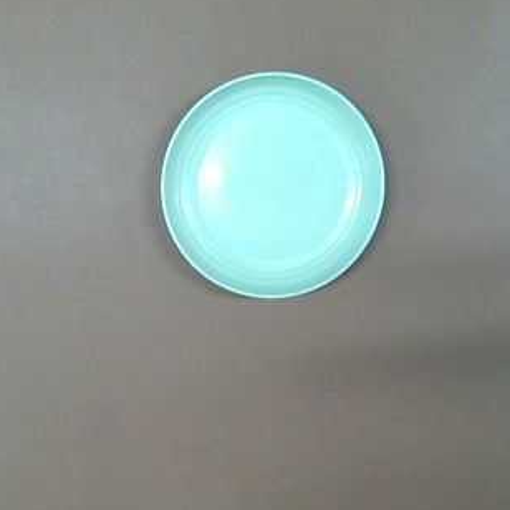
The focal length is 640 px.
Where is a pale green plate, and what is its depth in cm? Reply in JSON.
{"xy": [274, 173], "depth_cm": 59.1}
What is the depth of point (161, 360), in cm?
63.0
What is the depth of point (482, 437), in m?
0.630
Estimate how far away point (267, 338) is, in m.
0.623
